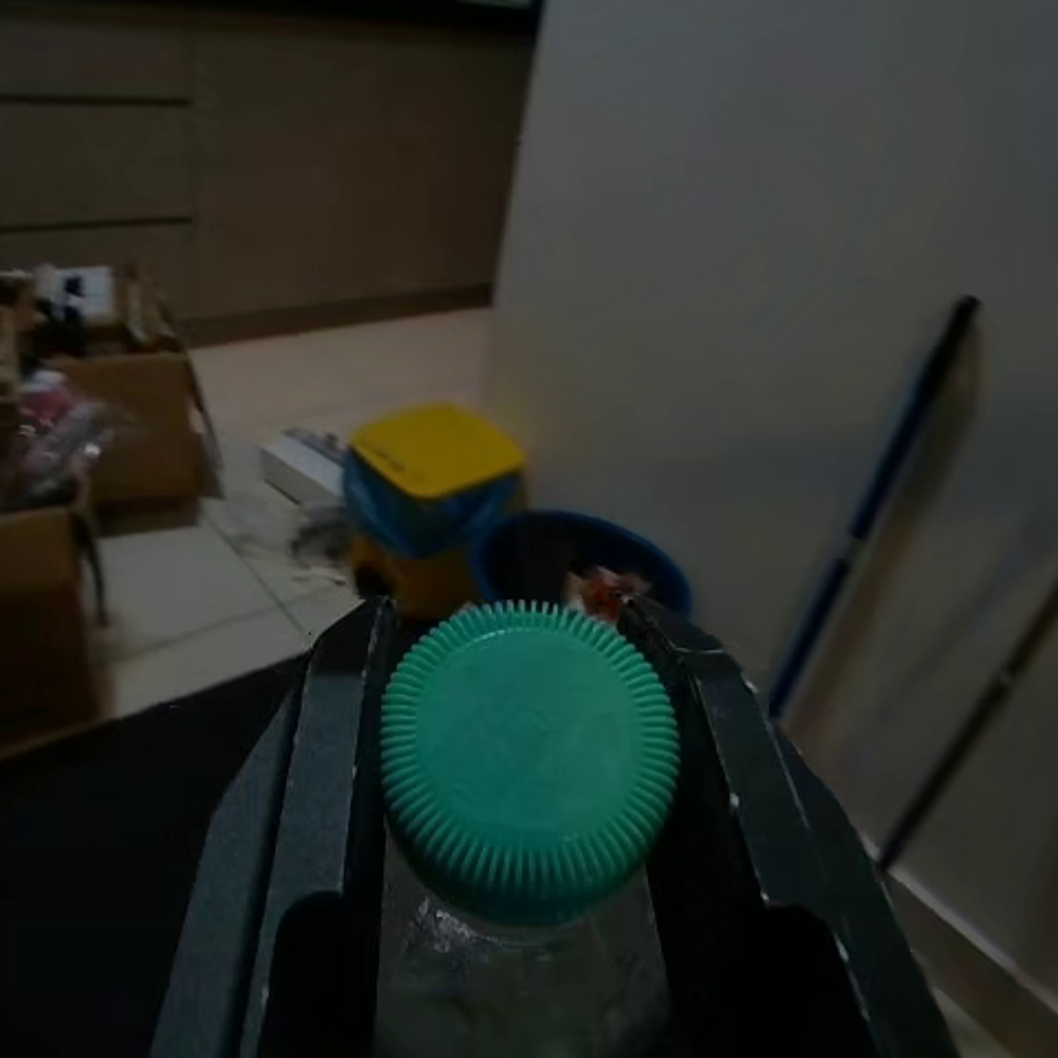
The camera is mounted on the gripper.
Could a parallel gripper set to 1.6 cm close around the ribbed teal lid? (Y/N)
N
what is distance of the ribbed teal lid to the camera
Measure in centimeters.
About 8.2 cm from the camera.
